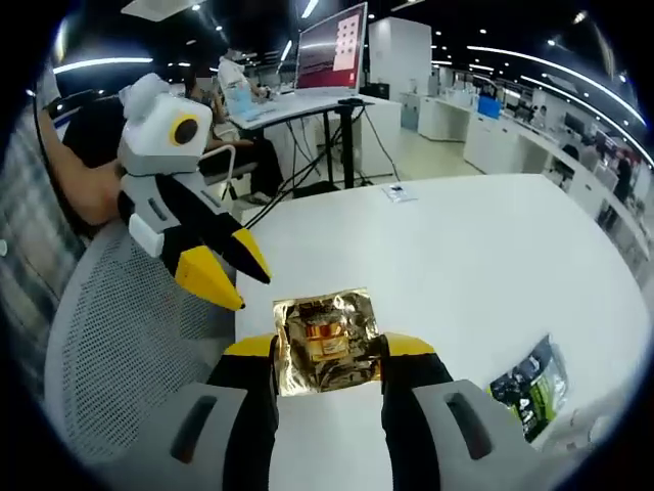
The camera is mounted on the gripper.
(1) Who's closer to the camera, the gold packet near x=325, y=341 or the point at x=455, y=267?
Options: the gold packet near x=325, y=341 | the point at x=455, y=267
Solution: the gold packet near x=325, y=341
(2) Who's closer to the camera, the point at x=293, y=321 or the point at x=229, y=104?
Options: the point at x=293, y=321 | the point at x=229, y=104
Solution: the point at x=293, y=321
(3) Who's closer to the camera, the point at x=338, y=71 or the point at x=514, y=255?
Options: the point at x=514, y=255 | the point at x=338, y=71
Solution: the point at x=514, y=255
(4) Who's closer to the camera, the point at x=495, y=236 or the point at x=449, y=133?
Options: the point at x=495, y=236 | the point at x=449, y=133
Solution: the point at x=495, y=236
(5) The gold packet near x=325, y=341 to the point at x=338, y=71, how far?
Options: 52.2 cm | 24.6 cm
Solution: 52.2 cm
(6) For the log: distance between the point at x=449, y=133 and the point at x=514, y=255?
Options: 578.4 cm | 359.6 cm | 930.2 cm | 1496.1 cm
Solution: 359.6 cm
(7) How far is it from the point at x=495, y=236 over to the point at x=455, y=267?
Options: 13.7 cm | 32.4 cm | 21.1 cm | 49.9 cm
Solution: 13.7 cm
